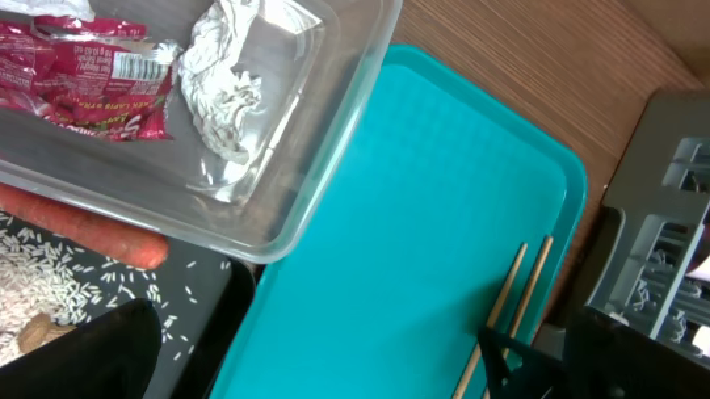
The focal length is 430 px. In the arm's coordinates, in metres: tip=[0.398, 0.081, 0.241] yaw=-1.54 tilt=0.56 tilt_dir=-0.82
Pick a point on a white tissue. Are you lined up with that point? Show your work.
White tissue: at (221, 91)
Spot straight below the gripper: (219, 186)
Offset right in the image: about -0.001 m
Offset up in the image: about 0.067 m
Image right, in the arm's axes = (cos(yaw), sin(yaw)) = (cos(-1.54), sin(-1.54)) = (0.031, -1.000)
Image up, in the arm's axes = (-sin(yaw), cos(yaw)) = (1.000, 0.031)
Move = offset right * image right + offset up * image up = -0.001 * (0.031, -1.000) + 0.067 * (1.000, 0.031) = (0.067, 0.003) m
Target = tip + move = (0.398, 0.081) + (0.067, 0.003) = (0.465, 0.084) m
Distance to move = sqrt(0.067^2 + 0.003^2) = 0.067 m
Lined up (within 0.02 m)? 0.067 >= 0.02, so no
